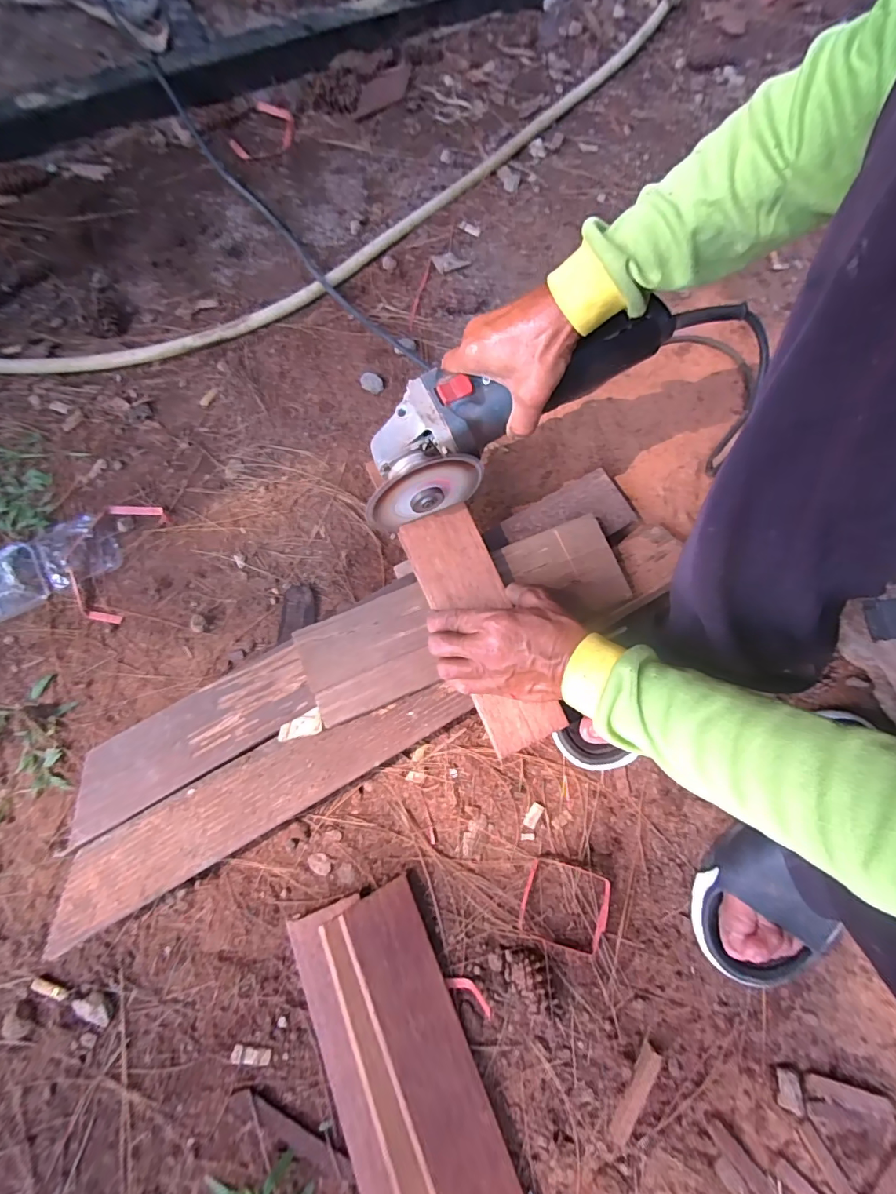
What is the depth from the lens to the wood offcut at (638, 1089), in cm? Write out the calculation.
Opposite edges: (655, 1050), (613, 1149)
Physical size across the view ≈ 8.8 cm
Size in the image = √((655 − 613)² + (1149 − 1050)²) = 108 px
Focal length ≈ 470 px
Distance = focal length × physical size / size in the image = 470 × 8.8 / 108 = 38.3 cm
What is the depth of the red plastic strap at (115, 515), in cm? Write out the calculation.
Opposite edges: (139, 505), (87, 620)
Physical size across the view ≈ 13.5 cm
Size in the image = √((139 − 87)² + (620 − 505)²) = 126 px
Distance = focal length × physical size / size in the image = 470 × 13.5 / 126 = 50.4 cm
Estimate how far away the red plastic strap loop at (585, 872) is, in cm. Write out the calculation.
Opposite edges: (522, 894), (608, 919)
Physical size across the view ≈ 7.9 cm
Size in the image = √((608 − 522)² + (919 − 894)²) = 90 px
Distance = focal length × physical size / size in the image = 470 × 7.9 / 90 = 41.3 cm
